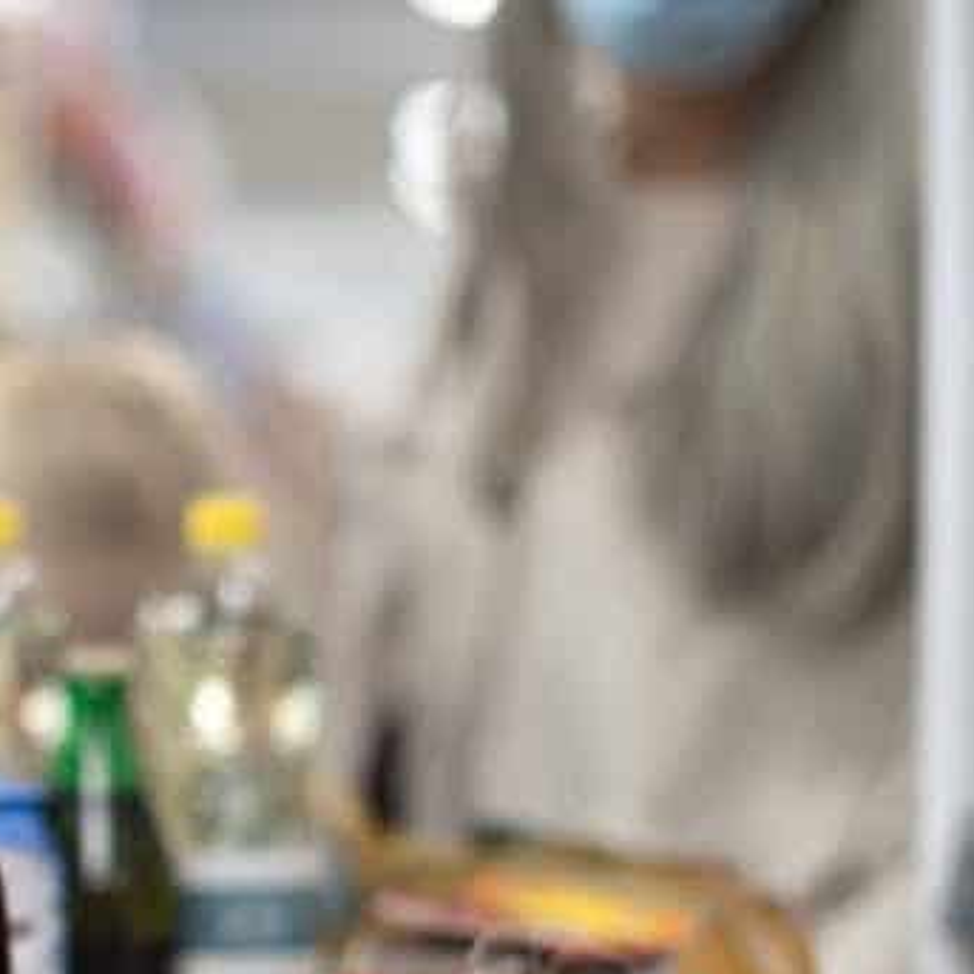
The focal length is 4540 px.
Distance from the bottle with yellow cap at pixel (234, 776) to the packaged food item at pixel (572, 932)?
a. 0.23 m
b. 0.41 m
a

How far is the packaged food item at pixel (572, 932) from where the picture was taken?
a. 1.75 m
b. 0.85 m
a

